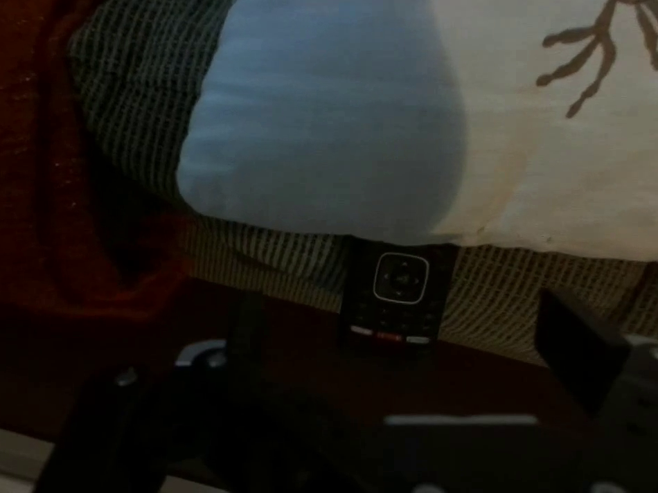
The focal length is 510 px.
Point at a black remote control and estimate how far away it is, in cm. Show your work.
Position in the image: (399, 275)
Endpoints: (344, 290), (446, 298)
Size in the image = √((446 - 344)² + (298 - 290)²) = 102 px
Real size ≈ 5.1 cm
Depth = focal length · real size / size in the image = 510 · 5.1 / 102 = 25.5 cm
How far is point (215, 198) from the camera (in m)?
0.18
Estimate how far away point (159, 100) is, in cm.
25.2
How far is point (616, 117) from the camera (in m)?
0.17
